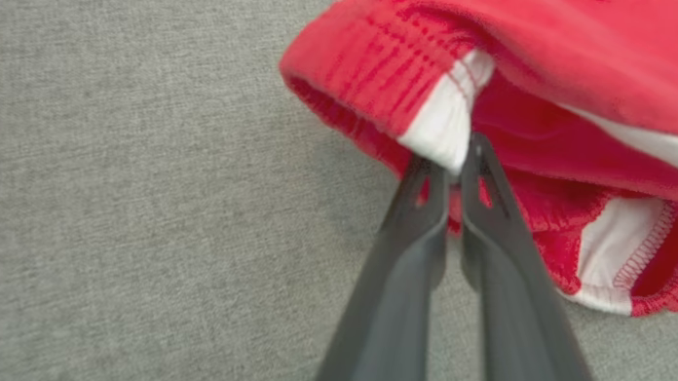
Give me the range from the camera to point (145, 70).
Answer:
17.9 centimetres
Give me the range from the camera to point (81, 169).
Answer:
16.5 centimetres
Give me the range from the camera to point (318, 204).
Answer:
17.0 centimetres
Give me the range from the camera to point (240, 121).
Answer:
17.6 centimetres
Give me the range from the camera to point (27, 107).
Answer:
17.0 centimetres
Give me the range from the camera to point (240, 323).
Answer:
15.7 centimetres
